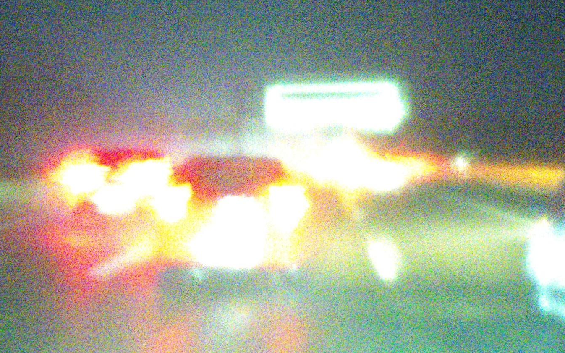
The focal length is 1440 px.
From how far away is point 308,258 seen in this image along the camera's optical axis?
1427 cm

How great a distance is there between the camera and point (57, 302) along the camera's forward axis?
15181 mm

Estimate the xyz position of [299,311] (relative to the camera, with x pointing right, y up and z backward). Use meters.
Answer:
(0.16, -1.32, -14.11)

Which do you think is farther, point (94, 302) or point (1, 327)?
point (94, 302)

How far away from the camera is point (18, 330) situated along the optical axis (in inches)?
504

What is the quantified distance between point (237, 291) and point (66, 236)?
13.5 metres

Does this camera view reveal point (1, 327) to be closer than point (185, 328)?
Yes

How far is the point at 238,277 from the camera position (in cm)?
1415

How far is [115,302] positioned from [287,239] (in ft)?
5.94

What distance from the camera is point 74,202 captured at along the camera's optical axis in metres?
27.4

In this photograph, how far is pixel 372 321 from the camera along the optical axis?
13.6 meters

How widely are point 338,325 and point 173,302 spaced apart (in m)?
2.04

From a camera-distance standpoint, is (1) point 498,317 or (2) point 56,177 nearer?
(1) point 498,317

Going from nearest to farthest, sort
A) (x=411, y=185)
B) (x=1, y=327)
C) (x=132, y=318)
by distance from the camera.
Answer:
1. (x=1, y=327)
2. (x=132, y=318)
3. (x=411, y=185)

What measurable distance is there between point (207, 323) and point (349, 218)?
5.71 ft

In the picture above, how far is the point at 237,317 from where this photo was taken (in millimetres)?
14099

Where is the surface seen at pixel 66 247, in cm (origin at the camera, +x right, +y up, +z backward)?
(-410, -132, -2740)

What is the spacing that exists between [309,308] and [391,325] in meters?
1.30

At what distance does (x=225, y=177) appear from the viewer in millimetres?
14413

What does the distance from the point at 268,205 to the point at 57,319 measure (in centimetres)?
233

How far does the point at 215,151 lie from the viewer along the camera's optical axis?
47.1ft

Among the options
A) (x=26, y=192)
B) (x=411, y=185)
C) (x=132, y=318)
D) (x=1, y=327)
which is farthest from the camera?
(x=411, y=185)

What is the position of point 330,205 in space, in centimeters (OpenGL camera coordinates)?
(48, -29, -1428)
